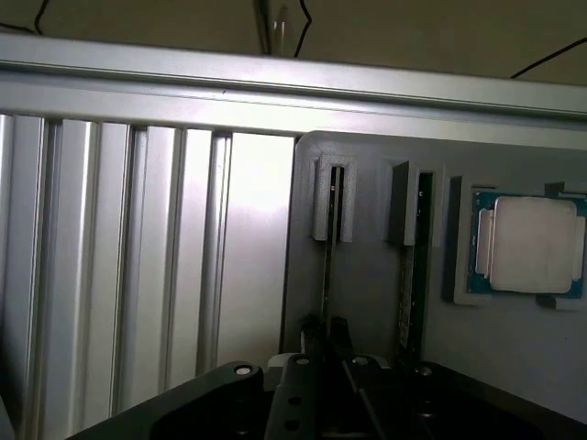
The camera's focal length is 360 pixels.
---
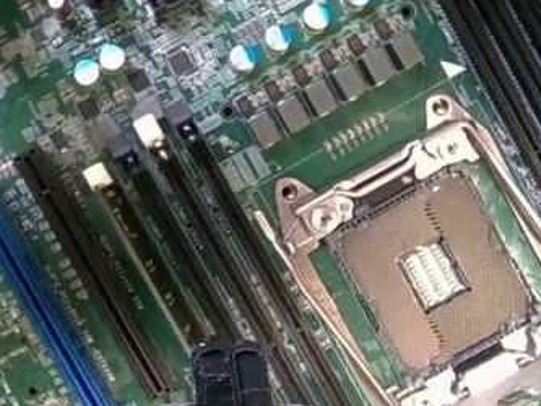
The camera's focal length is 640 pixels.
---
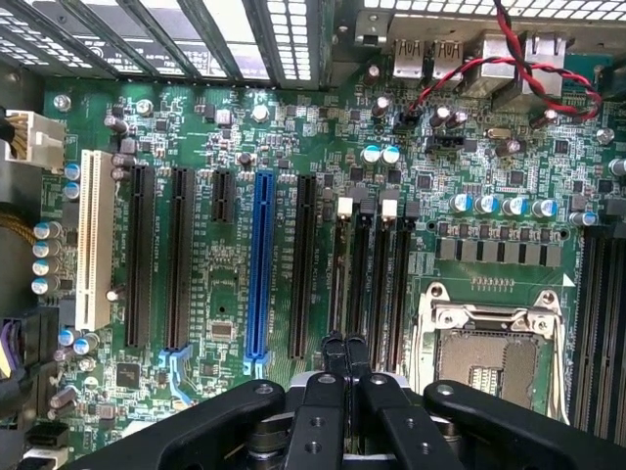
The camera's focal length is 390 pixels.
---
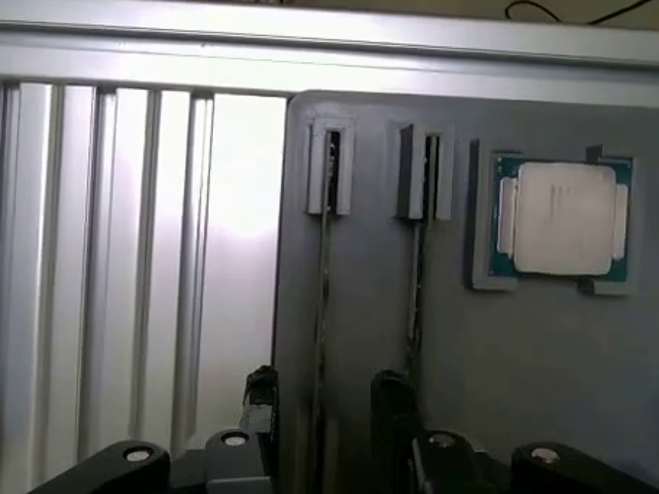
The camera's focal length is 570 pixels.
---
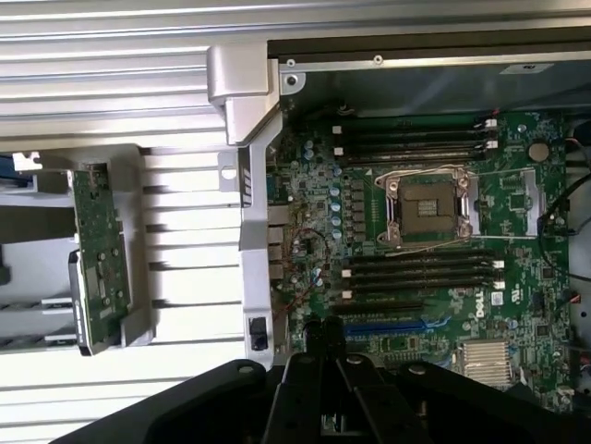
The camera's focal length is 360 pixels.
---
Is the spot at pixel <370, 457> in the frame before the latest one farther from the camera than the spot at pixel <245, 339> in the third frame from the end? Yes.
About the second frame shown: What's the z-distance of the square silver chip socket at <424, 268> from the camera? 21.9 centimeters.
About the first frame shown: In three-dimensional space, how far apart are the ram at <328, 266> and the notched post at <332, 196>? 3.4 centimeters.
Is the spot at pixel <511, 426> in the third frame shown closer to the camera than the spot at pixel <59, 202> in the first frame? Yes.
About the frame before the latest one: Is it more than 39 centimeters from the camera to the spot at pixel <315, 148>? No.
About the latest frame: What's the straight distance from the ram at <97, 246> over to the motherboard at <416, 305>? 30.2 centimeters.
